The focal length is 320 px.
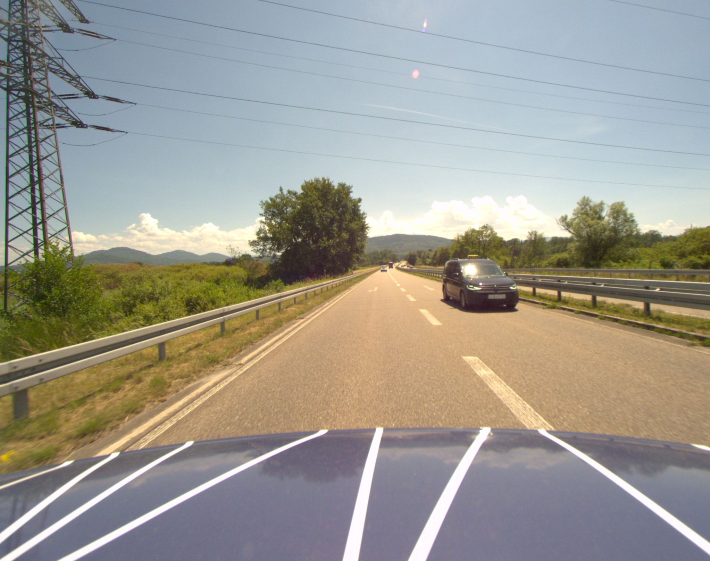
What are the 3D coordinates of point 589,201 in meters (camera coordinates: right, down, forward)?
(34.47, -11.57, 43.45)

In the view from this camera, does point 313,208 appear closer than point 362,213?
Yes

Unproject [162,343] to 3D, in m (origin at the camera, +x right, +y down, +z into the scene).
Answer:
(-3.08, 1.01, 5.43)

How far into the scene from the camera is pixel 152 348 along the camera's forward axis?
517 cm

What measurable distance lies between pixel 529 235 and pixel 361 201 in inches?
1271

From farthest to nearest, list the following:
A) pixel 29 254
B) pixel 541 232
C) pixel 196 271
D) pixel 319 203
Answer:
pixel 541 232 > pixel 319 203 > pixel 196 271 > pixel 29 254

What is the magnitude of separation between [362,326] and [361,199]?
47676mm

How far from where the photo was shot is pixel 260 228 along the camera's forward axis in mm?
46865

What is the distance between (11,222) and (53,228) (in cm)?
184

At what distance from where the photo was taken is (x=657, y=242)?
43.4 m

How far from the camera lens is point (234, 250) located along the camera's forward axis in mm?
58462

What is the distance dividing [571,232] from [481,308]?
4734cm

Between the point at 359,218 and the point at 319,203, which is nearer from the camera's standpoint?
the point at 319,203

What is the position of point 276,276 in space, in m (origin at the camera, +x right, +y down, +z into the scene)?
(-11.56, -0.69, 48.61)

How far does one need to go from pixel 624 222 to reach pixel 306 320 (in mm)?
49184

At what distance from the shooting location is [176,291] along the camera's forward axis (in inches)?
647

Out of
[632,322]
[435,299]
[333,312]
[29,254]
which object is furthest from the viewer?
[29,254]

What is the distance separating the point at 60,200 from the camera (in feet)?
72.3

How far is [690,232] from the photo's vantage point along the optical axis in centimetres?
3149

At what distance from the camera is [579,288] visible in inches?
424

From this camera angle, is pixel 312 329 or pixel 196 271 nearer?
pixel 312 329

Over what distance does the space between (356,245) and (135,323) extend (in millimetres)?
46076

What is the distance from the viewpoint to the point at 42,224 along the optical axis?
22.5 metres
